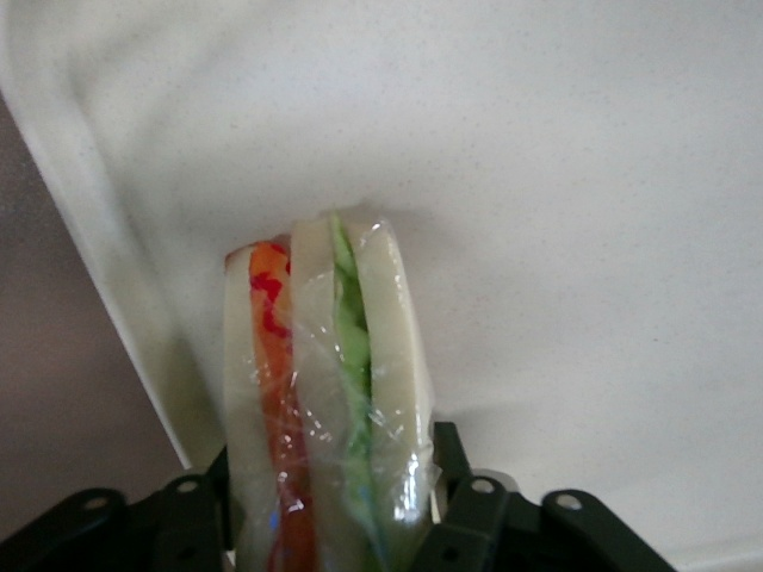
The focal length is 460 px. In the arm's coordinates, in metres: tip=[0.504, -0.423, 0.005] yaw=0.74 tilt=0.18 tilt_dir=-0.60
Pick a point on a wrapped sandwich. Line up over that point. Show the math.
Wrapped sandwich: pixel (328, 395)
Going straight down, the gripper lands at: (350, 439)
Offset right in the image ≈ -0.003 m
Offset up in the image ≈ 0.044 m
Image right, in the arm's axes = (cos(yaw), sin(yaw)) = (cos(0.74), sin(0.74)) = (0.738, 0.674)
Image up, in the arm's axes = (-sin(yaw), cos(yaw)) = (-0.674, 0.738)
Move = offset right × image right + offset up × image up = -0.003 × (0.738, 0.674) + 0.044 × (-0.674, 0.738) = (-0.032, 0.030) m
Goal = tip + move = (0.504, -0.423) + (-0.032, 0.030) = (0.472, -0.393) m
Length of the move = √((-0.032)² + 0.030²) = 0.044 m
Lined up already (within 0.02 m)? 0.044 ≥ 0.02, so no
